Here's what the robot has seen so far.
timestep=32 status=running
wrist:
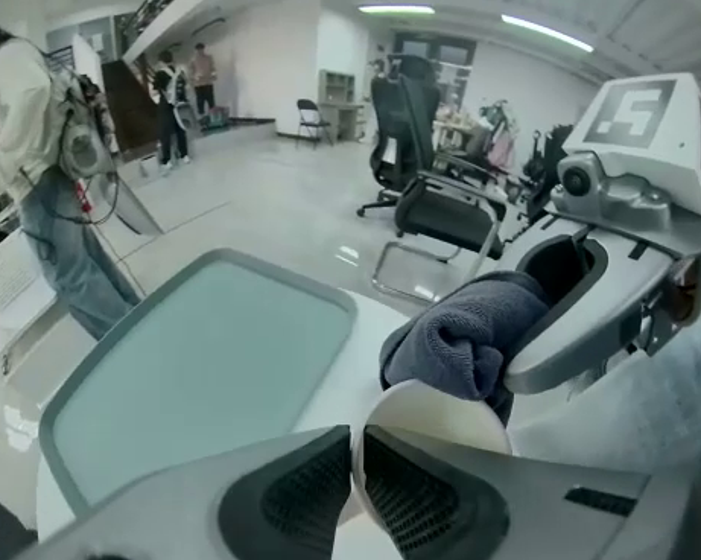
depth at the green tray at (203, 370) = 0.18 metres
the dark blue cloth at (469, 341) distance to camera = 0.08 metres
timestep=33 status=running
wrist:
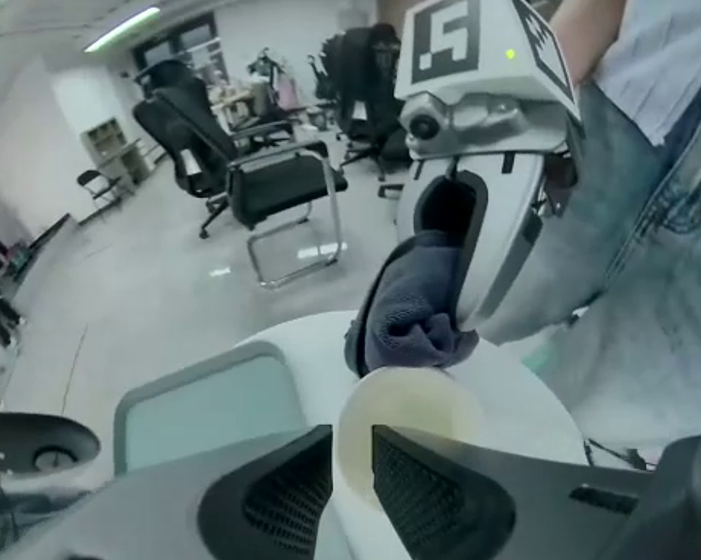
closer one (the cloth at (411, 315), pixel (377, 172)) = The cloth at (411, 315)
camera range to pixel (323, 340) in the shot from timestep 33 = 0.23 metres
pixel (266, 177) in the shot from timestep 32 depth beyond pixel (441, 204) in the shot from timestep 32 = 1.29 metres
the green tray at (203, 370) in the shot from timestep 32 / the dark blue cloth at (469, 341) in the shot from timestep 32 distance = 0.22 metres
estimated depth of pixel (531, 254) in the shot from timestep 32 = 0.12 metres
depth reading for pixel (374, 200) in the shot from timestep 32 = 2.21 metres
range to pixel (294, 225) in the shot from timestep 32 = 1.72 metres
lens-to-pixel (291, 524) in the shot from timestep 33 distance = 0.05 metres
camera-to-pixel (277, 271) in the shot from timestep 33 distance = 1.29 metres
